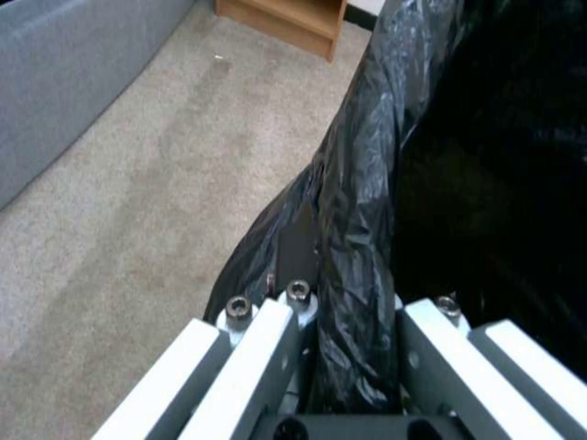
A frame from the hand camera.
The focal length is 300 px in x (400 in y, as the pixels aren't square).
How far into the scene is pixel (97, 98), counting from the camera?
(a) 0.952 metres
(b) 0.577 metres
(b) 0.577 metres
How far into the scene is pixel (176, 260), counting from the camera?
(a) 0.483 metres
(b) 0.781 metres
(a) 0.483 metres
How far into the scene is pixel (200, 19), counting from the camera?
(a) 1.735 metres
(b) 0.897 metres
(b) 0.897 metres
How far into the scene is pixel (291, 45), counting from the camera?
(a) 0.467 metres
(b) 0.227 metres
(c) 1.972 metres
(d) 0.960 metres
(d) 0.960 metres
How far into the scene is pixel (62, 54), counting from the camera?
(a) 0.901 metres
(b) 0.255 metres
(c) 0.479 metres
(c) 0.479 metres
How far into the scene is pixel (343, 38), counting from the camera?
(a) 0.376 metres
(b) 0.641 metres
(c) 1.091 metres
(c) 1.091 metres
